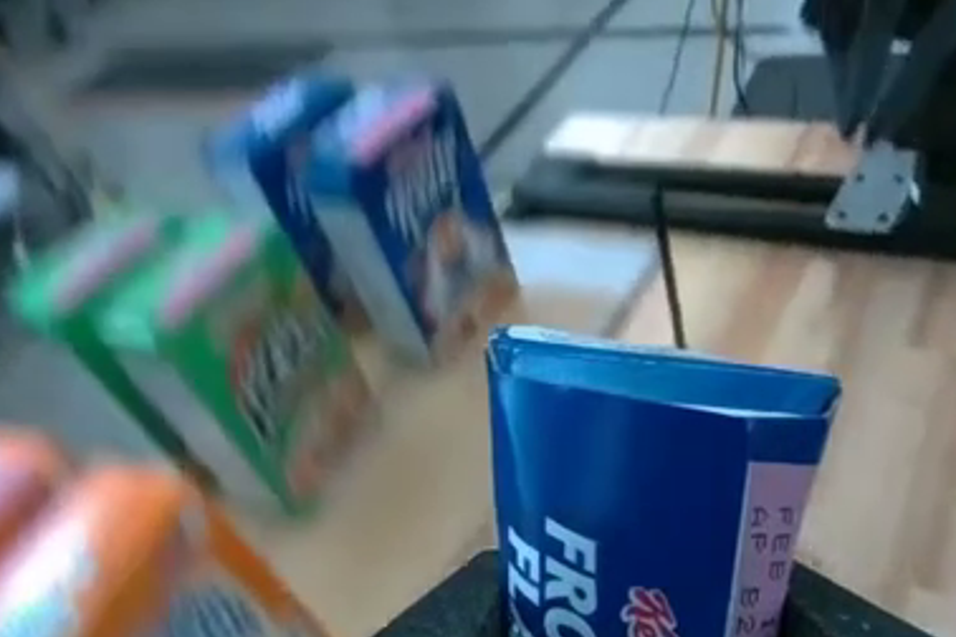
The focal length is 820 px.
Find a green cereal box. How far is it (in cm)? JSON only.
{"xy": [221, 332], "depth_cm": 31.8}
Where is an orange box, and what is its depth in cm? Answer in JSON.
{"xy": [130, 635], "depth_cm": 22.5}
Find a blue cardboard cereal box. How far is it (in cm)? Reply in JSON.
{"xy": [259, 152], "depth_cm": 38.2}
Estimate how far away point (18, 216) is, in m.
3.007
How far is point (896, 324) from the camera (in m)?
0.583
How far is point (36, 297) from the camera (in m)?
0.329
